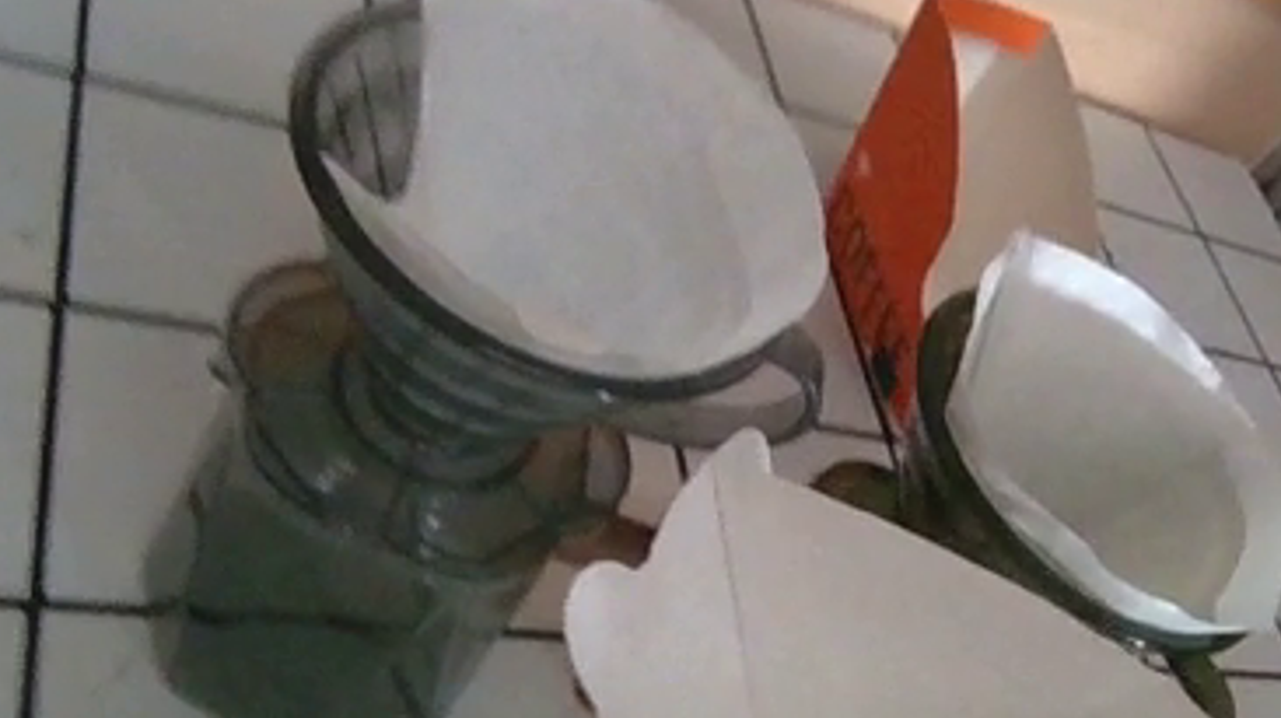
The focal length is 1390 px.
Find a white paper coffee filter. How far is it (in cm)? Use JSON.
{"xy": [603, 204], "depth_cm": 28.2}
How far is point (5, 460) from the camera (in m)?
0.361
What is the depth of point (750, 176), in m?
0.290
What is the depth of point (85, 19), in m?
0.467
